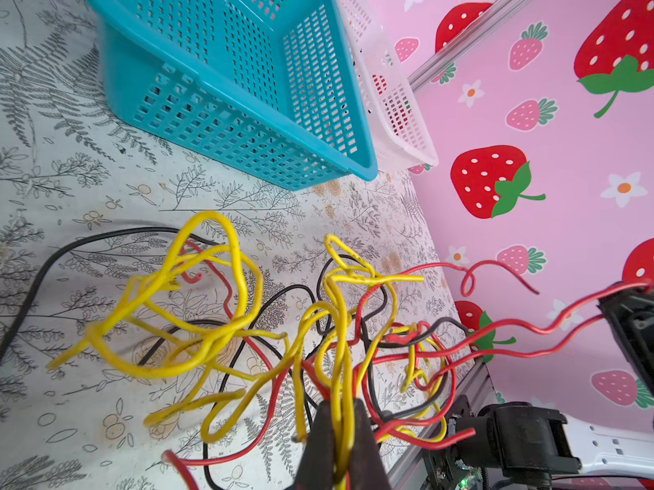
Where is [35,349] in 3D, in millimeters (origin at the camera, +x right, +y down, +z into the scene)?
(-158, 53, 156)

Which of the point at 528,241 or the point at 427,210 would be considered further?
the point at 427,210

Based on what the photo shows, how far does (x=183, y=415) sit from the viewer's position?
0.624 feet

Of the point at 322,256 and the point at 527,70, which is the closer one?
the point at 322,256

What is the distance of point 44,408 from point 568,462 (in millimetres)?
504

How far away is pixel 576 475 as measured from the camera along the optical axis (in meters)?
0.32

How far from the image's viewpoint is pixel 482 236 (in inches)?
26.81

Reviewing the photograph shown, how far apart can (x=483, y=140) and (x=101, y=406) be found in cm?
81.9

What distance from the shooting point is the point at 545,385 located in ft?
1.92

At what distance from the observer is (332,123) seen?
35.8 cm

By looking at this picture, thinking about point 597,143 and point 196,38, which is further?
point 597,143

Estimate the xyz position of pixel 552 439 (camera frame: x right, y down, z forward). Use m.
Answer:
(0.294, 0.236, 0.330)

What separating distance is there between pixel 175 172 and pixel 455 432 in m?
0.51

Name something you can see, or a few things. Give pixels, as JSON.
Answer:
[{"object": "yellow cable", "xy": [344, 373]}]

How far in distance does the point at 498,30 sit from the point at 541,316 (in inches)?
25.77

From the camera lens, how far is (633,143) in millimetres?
509

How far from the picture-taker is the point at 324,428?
74mm

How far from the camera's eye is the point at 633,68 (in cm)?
51.5
